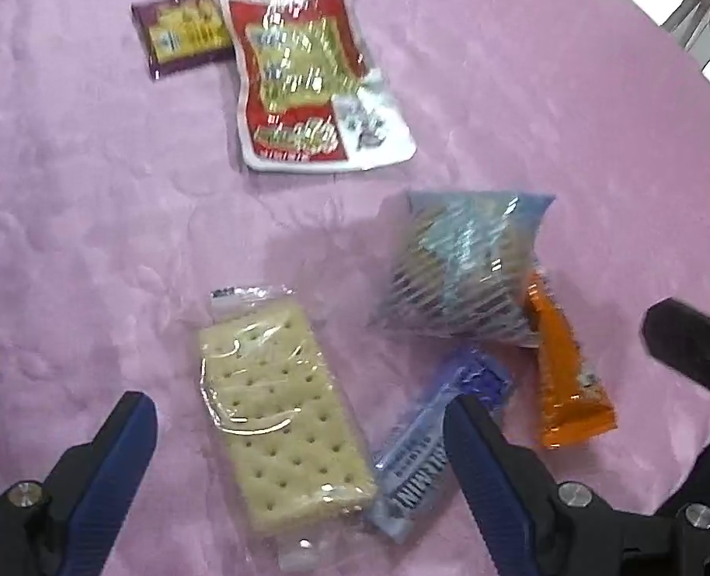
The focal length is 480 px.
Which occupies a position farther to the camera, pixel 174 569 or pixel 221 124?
pixel 221 124

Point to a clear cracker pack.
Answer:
(283,411)

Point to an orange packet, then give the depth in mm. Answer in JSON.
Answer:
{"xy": [562, 372], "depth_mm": 176}

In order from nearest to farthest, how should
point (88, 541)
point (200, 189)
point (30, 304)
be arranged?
point (88, 541) < point (30, 304) < point (200, 189)

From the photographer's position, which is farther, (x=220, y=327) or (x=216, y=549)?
(x=220, y=327)

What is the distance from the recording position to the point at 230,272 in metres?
0.185

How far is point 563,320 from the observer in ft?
0.600

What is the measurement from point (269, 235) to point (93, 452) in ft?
0.428

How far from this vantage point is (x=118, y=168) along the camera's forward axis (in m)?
0.192

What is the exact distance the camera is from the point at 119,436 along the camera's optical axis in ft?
0.281

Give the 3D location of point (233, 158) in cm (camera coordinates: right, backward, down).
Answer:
(-5.5, -20.8, -6.0)

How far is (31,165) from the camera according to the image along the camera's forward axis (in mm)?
181

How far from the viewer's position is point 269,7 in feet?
0.801

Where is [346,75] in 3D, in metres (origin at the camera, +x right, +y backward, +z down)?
(-0.003, -0.238, -0.114)

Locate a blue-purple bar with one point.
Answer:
(434, 442)

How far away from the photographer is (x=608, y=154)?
0.280 m

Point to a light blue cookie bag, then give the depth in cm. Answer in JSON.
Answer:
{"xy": [461, 263], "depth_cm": 18.0}

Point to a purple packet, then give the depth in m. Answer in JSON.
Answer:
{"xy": [182, 34], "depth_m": 0.226}

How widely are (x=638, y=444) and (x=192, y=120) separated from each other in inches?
10.76

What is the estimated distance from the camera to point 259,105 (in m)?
0.217

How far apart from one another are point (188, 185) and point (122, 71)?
0.091 m

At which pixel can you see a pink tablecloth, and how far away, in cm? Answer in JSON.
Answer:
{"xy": [42, 216], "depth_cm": 17.4}

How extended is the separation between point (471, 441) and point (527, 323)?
8.4 centimetres
